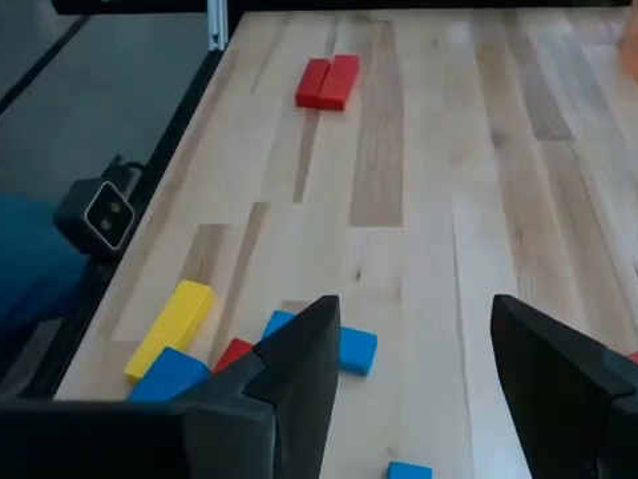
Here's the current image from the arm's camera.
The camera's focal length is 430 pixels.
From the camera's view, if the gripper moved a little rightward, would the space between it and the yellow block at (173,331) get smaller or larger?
Larger
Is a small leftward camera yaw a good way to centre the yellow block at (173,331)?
Yes
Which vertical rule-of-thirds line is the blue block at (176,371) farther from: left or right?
Right
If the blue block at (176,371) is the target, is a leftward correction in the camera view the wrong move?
No
